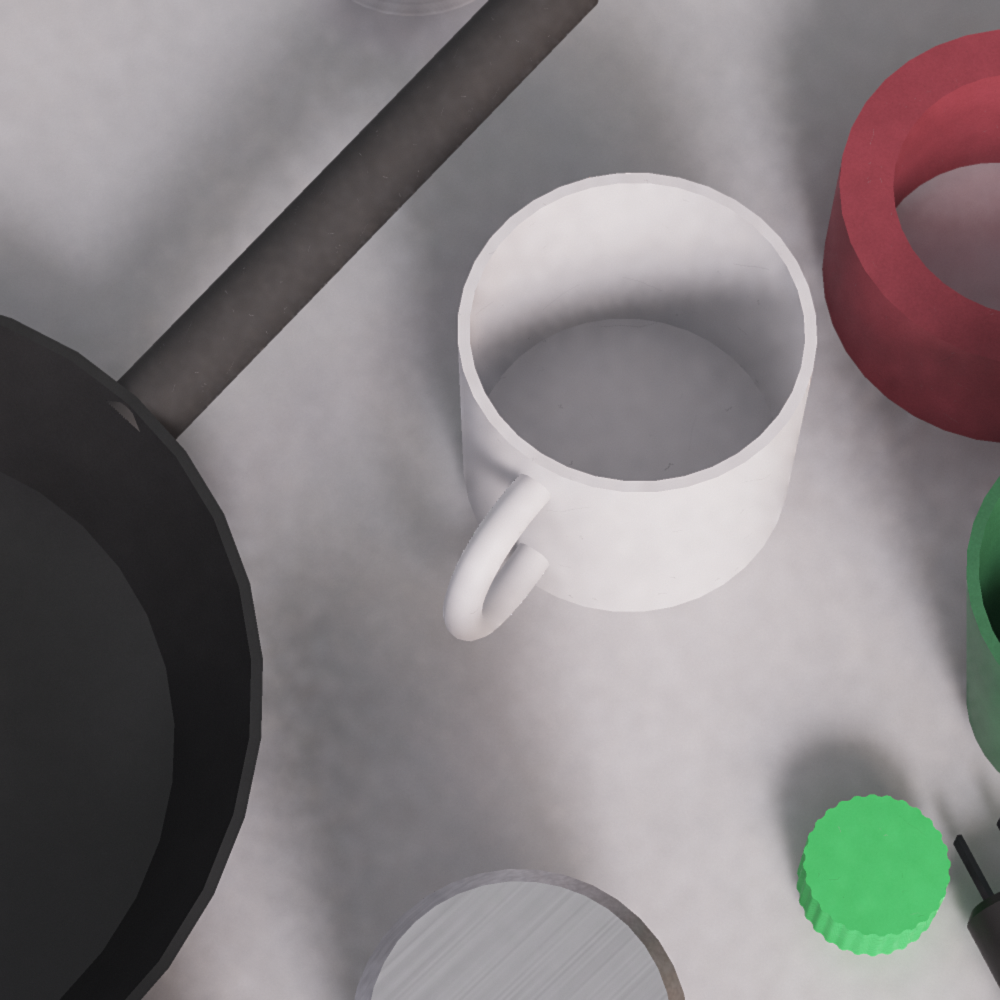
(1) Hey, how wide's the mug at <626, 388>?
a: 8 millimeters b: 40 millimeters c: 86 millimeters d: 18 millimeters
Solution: c
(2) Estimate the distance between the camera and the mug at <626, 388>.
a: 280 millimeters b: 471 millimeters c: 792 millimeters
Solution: c
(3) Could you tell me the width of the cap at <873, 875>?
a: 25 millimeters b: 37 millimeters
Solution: b
